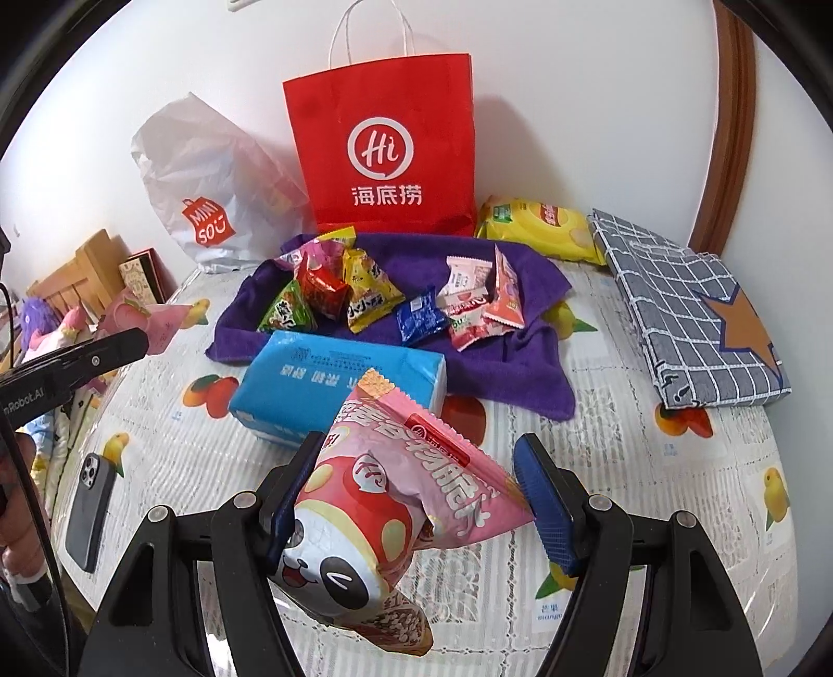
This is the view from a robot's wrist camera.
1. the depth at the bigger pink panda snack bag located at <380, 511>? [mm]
70 millimeters.
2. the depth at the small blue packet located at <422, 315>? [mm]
304 millimeters.
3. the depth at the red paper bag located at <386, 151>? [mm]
326 millimeters.
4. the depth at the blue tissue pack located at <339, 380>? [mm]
216 millimeters.
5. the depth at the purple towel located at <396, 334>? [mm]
321 millimeters.
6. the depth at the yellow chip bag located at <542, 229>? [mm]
391 millimeters.
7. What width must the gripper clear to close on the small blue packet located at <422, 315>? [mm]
43 millimeters.
